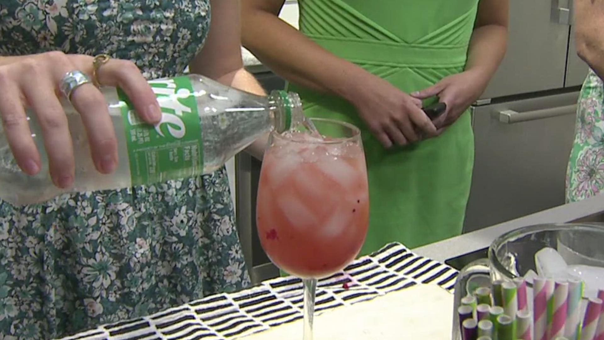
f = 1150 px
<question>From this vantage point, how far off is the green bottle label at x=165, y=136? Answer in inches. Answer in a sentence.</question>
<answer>The green bottle label at x=165, y=136 is at a depth of 30.6 in.</answer>
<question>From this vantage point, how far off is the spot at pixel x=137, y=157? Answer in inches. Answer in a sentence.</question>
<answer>The spot at pixel x=137, y=157 is at a depth of 30.5 in.</answer>
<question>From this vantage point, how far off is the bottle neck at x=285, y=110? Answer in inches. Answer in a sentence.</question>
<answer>The bottle neck at x=285, y=110 is at a depth of 33.2 in.</answer>
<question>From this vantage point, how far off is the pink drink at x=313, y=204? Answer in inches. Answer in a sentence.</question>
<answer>The pink drink at x=313, y=204 is at a depth of 31.2 in.</answer>
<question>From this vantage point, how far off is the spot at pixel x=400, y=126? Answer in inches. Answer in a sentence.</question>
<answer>The spot at pixel x=400, y=126 is at a depth of 48.8 in.</answer>
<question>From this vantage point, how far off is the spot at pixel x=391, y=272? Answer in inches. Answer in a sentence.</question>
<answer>The spot at pixel x=391, y=272 is at a depth of 38.3 in.</answer>
